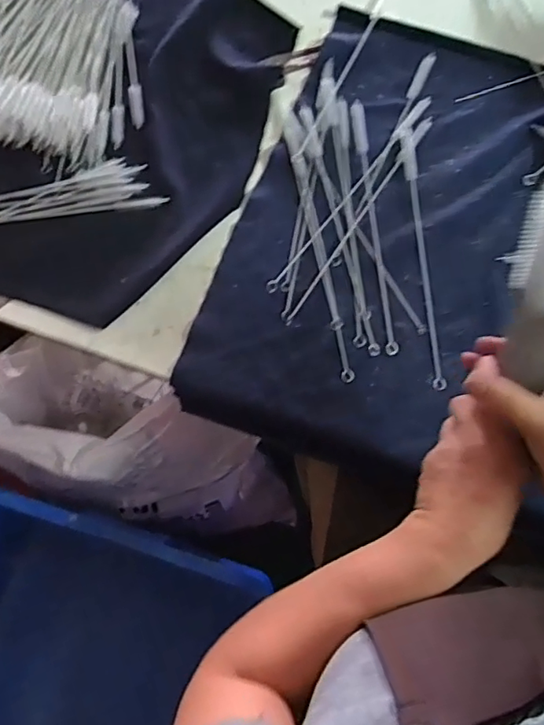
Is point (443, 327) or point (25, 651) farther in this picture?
point (25, 651)

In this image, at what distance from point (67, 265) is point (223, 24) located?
1.144ft

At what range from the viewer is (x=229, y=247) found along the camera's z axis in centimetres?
57.7

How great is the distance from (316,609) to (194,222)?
392 millimetres

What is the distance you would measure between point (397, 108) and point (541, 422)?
0.422m

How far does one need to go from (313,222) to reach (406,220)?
0.096 m

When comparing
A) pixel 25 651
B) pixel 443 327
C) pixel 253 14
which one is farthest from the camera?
pixel 25 651

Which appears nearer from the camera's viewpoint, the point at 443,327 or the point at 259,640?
the point at 259,640

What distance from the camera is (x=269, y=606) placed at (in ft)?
1.250

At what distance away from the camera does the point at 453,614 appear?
0.346 metres

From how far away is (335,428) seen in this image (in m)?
0.521

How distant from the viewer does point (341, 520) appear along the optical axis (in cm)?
53.9

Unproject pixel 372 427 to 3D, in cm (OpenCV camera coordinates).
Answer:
(9.2, 6.0, 51.4)

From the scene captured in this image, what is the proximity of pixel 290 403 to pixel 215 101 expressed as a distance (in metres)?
0.358

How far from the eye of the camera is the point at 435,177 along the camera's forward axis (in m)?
0.587

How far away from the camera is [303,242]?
1.873ft

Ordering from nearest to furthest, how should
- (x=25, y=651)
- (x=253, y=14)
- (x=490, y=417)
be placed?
(x=490, y=417) → (x=253, y=14) → (x=25, y=651)

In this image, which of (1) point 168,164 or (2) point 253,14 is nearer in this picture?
(1) point 168,164

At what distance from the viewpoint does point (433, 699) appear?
0.926 feet

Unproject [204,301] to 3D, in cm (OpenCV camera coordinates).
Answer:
(-6.8, -6.1, 56.0)

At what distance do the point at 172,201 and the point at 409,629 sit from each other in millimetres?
456

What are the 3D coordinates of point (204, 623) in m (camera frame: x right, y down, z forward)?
(-0.102, 0.391, 0.834)

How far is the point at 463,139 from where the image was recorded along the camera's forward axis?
0.603 metres
